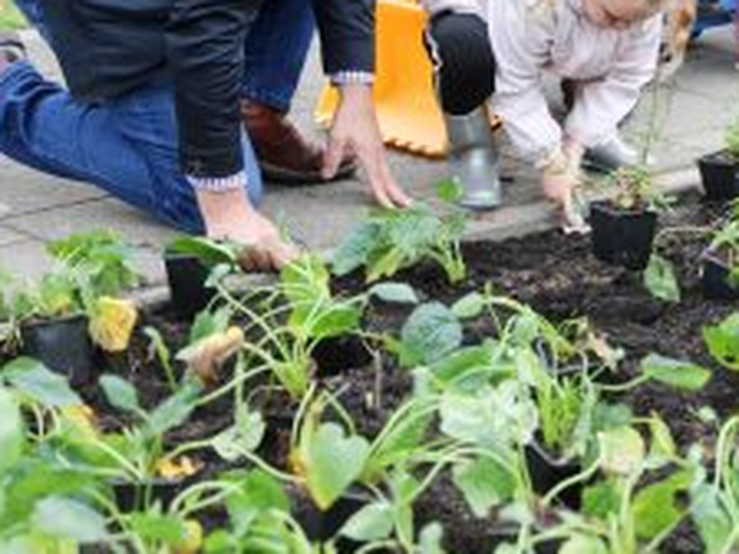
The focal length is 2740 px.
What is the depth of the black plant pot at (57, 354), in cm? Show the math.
Endpoints: (21, 350), (98, 350)
Actual span ≈ 12.7 cm
Apparent span = 98 - 21 = 77 px
Distance = focal length * actual span / apparent span = 2740 * 12.7 / 77 = 451.9 cm
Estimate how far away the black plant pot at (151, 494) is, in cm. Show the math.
Endpoints: (112, 489), (182, 487)
Actual span ≈ 9.7 cm
Apparent span = sqrt((182 - 112)^2 + (489 - 487)^2) = 70 px
Distance = focal length * actual span / apparent span = 2740 * 9.7 / 70 = 379.7 cm
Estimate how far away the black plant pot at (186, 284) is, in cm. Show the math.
Endpoints: (183, 252), (191, 319)
Actual span ≈ 11.9 cm
Apparent span = sqrt((191 - 183)^2 + (319 - 252)^2) = 67 px
Distance = focal length * actual span / apparent span = 2740 * 11.9 / 67 = 486.7 cm
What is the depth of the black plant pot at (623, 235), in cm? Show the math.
Endpoints: (588, 223), (658, 223)
Actual span ≈ 13.4 cm
Apparent span = 658 - 588 = 70 px
Distance = focal length * actual span / apparent span = 2740 * 13.4 / 70 = 524.5 cm
